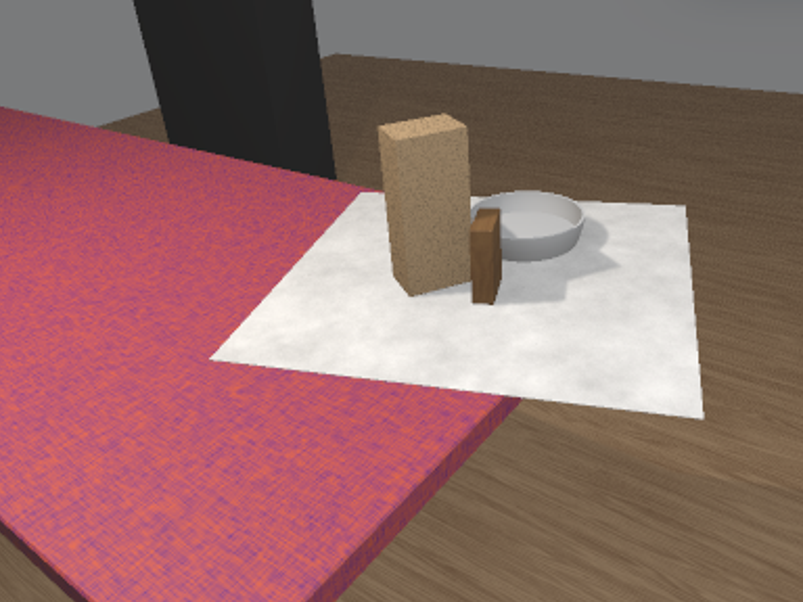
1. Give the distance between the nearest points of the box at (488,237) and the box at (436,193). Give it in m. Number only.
0.007
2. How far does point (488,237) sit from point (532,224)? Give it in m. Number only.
0.203
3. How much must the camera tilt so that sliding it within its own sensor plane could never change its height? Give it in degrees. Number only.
60
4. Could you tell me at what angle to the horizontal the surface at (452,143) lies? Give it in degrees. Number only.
90
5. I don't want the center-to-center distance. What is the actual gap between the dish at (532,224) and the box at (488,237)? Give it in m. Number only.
0.038
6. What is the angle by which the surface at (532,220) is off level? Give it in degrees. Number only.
2
